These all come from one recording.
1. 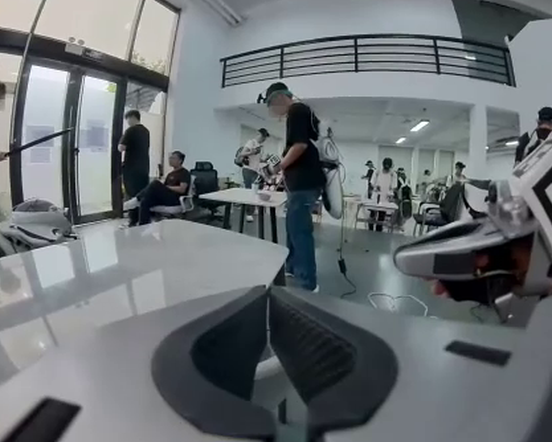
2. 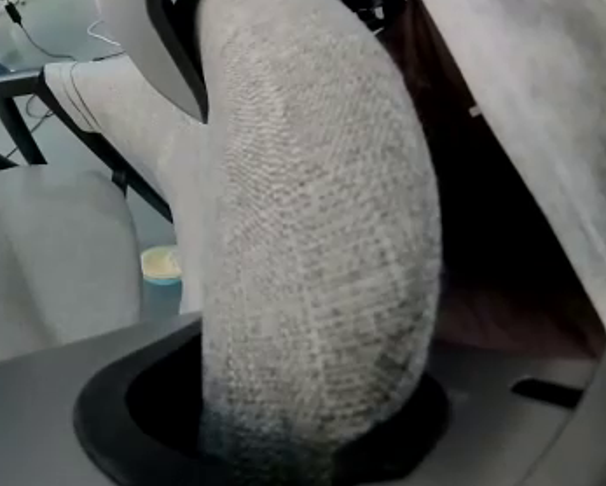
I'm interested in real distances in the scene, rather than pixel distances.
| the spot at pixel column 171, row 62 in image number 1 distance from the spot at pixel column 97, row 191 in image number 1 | 3.05m |
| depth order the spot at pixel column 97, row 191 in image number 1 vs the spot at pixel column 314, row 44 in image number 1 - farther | the spot at pixel column 314, row 44 in image number 1 |
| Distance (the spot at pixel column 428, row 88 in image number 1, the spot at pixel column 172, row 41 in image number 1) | 5.28m |
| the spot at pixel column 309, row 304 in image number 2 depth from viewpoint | 0.08m |
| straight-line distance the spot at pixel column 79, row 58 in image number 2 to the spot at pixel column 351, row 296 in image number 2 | 1.67m |
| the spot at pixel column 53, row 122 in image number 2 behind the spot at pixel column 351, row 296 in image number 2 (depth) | 0.67m |
